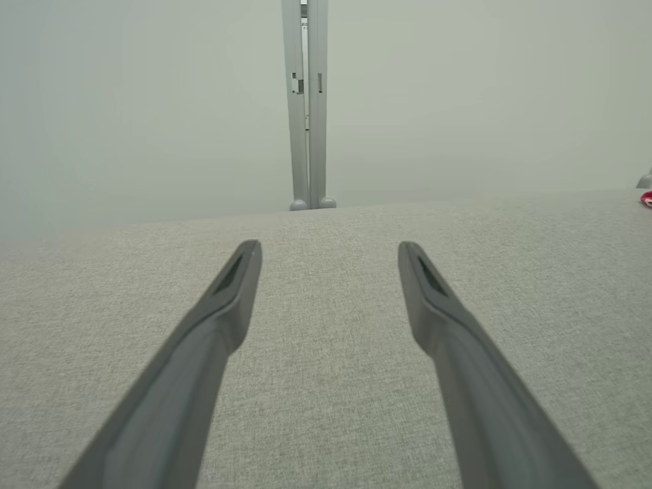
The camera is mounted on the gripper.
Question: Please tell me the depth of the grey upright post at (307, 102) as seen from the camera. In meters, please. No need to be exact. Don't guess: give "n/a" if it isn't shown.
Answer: 0.64 m

